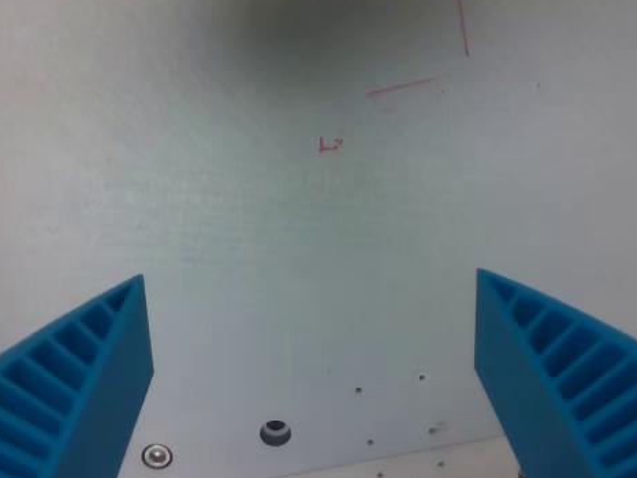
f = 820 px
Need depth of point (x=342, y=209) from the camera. Approximately 475mm.
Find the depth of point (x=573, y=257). Approximately 495mm.
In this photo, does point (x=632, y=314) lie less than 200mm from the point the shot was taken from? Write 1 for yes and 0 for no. 0
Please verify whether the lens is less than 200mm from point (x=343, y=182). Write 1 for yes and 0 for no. 0
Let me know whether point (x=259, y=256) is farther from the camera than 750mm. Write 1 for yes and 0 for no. 0
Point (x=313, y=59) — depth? Approximately 433mm.
